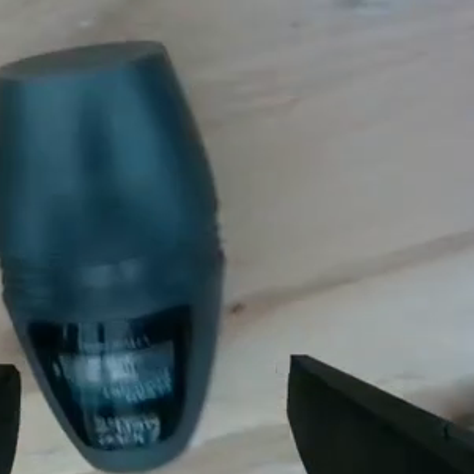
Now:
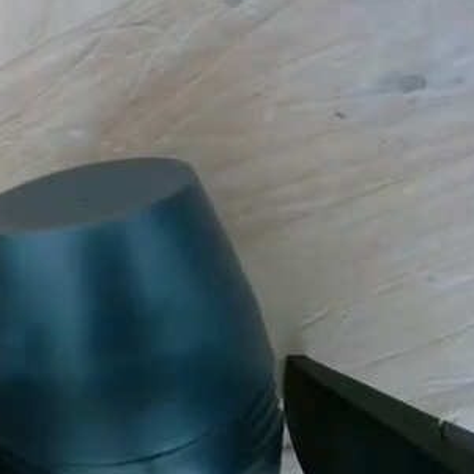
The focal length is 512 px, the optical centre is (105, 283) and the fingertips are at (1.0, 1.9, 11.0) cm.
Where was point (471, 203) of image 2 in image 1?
[389, 105]
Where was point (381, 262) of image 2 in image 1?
[318, 152]
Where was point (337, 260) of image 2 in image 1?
[283, 148]
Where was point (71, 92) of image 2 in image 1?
out of view
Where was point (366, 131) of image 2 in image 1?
[315, 39]
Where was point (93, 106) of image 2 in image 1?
out of view
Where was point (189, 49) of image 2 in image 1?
out of view
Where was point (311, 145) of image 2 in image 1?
[272, 48]
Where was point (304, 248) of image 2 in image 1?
[259, 135]
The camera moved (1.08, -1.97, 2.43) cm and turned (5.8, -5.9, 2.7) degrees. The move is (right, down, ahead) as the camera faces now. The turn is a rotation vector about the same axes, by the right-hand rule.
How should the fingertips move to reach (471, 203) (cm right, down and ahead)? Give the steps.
Same point in image 1: (389, 105)
Lens distortion: small
Without the rotation = (389, 105) rotated by (-5.8, 5.9, -2.7) degrees = (444, 137)
Parallax in y = 137 - 203 = -66 px
Pixels from centre = 137 - 283 = -146 px
Depth = (focal length · move down - pixels from centre · move ahead) / parallax = (512 · (-1.97) - (-146) · 2.43) / (-66) = (-1008.64 - (-354.78)) / (-66) = -653.86 / (-66) = 9.9 cm
Right of the camera = (x - centre x) · depth / focal length = (471 - 105) · 9.9 / 512 = 7.1 cm
Down from the camera = (y - centre y) · depth / focal length = (203 - 283) · 9.9 / 512 = -1.5 cm
From the fingertips = (right, down, depth) - fingertips = (7.1, -1.5, 9.9) - (1.0, 1.9, 11.0) = (6.1, -3.4, -1.1) cm
Between the fingers? no
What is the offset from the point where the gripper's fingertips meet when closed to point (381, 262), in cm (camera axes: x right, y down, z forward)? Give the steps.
Same point in image 1: (318, 152)
Lens distortion: small
Without the rotation = (318, 152) rotated by (-5.8, 5.9, -2.7) degrees = (372, 190)
Parallax in y = 190 - 262 = -72 px
Pixels from centre = 190 - 283 = -93 px
Depth = (focal length · move down - pixels from centre · move ahead) / parallax = (512 · (-1.97) - (-93) · 2.43) / (-72) = (-1008.64 - (-225.99)) / (-72) = -782.65 / (-72) = 10.9 cm
Right of the camera = (x - centre x) · depth / focal length = (381 - 105) · 10.9 / 512 = 5.9 cm
Down from the camera = (y - centre y) · depth / focal length = (262 - 283) · 10.9 / 512 = -0.4 cm
From the fingertips = (right, down, depth) - fingertips = (5.9, -0.4, 10.9) - (1.0, 1.9, 11.0) = (4.9, -2.3, -0.1) cm
Between the fingers? no
